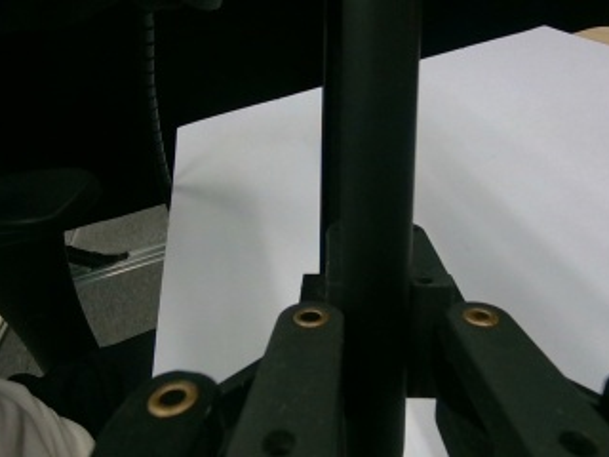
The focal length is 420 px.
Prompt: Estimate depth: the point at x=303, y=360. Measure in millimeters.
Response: 62 millimeters

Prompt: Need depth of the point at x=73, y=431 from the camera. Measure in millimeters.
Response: 299 millimeters

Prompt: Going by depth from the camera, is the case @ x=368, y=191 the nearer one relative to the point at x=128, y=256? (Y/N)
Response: Y

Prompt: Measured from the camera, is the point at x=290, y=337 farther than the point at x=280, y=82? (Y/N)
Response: N

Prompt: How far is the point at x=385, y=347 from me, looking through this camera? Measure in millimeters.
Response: 77 millimeters

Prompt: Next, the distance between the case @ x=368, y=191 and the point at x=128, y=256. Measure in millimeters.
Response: 1545 millimeters

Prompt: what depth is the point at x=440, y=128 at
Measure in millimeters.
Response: 373 millimeters

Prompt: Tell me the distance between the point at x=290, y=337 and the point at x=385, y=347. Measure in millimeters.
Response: 20 millimeters

